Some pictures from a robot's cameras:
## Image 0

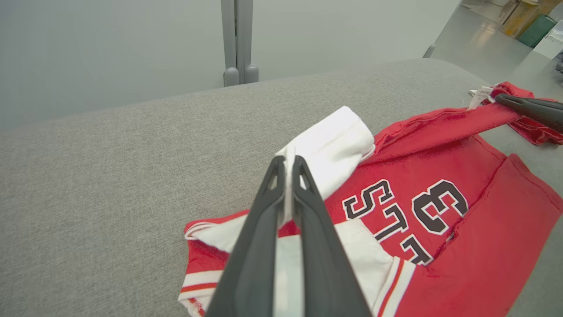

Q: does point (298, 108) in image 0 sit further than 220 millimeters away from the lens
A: Yes.
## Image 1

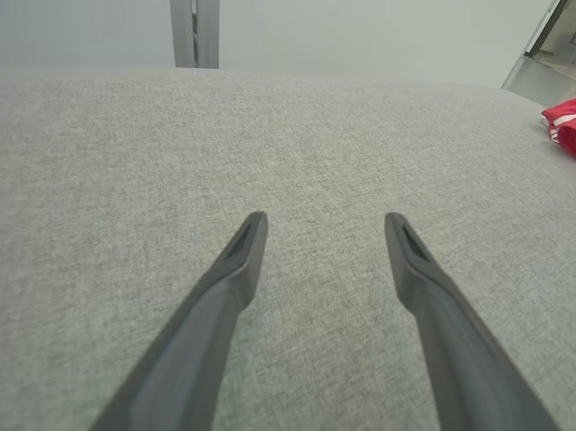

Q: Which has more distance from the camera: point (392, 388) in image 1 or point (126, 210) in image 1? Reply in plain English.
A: Point (126, 210) in image 1 is the farther one.
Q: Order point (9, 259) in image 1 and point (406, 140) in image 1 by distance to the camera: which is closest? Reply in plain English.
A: Point (9, 259) in image 1, by the look of it.
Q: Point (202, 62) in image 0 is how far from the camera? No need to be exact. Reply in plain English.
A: Close to 544 millimeters.
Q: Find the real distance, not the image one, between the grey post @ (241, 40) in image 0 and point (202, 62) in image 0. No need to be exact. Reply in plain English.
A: Around 118 millimeters, point to point.
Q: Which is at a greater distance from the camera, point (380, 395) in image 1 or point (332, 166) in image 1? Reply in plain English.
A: It would be point (332, 166) in image 1.
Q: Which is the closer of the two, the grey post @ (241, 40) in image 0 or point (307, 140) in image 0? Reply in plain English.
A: It's point (307, 140) in image 0.
